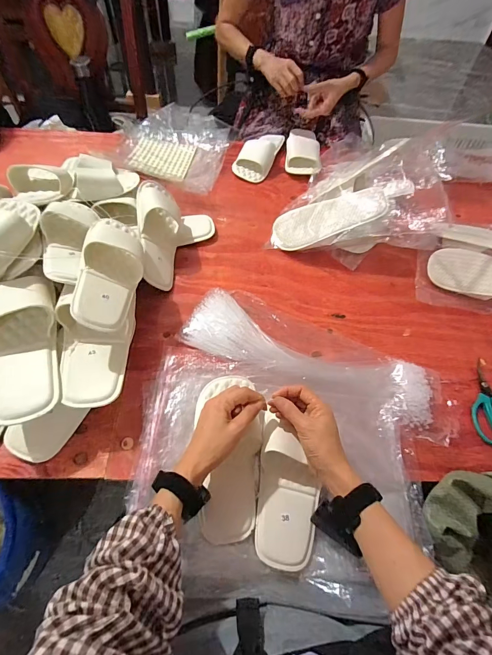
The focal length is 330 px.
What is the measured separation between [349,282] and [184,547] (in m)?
0.545

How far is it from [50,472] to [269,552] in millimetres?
326

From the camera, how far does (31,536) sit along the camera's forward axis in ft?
2.387

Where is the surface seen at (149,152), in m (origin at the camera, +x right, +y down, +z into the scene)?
(-0.256, -0.465, 0.881)

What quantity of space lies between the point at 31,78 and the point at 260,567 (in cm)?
143.6

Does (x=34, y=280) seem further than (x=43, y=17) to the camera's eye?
No

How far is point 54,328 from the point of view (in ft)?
1.678

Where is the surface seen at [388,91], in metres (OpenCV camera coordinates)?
(0.948, -1.574, 2.210)

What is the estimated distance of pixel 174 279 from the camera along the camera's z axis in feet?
2.199

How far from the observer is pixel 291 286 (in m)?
0.679

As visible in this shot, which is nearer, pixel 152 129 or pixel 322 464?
pixel 322 464

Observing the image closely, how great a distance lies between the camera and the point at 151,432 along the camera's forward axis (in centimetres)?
49.8

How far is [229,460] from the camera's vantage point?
488 millimetres

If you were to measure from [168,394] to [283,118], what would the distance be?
0.898m

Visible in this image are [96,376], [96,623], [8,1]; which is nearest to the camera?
[96,623]

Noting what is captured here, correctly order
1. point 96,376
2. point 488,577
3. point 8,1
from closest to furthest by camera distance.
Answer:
point 96,376
point 488,577
point 8,1

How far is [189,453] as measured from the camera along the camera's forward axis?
40.6 centimetres

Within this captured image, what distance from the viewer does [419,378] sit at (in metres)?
0.558

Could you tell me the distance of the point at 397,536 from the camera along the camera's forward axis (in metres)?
0.350

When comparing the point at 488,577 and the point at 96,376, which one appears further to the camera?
the point at 488,577

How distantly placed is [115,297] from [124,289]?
0.072 ft

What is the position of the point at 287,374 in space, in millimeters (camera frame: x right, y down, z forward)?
(70, 80, 559)

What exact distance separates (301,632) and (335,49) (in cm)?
122.1
